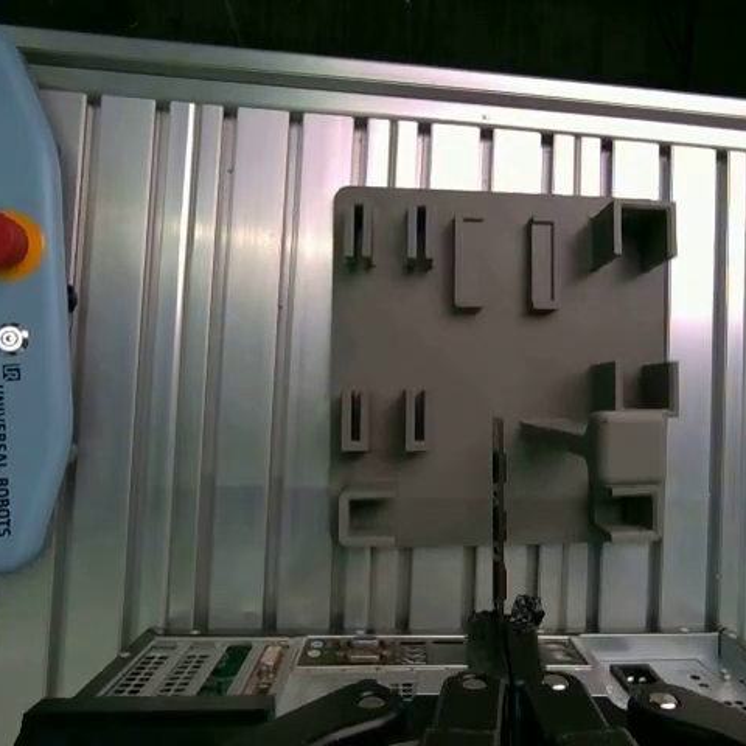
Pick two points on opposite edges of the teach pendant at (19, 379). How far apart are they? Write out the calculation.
True size ≈ 27.4 cm
Endpoints: (19, 55), (19, 568)
Size in pixels = 568 − 55 = 513 px
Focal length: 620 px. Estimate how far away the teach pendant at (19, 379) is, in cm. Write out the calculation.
Depth = focal length × true size ÷ size in pixels = 620 × 27.4 ÷ 513 = 33.1 cm
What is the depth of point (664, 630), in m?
0.387
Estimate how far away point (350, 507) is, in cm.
35.0
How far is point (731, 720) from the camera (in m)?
0.100
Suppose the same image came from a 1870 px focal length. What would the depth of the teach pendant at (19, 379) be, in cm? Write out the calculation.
Depth = focal length × true size ÷ size in pixels = 1870 × 27.4 ÷ 513 = 99.9 cm
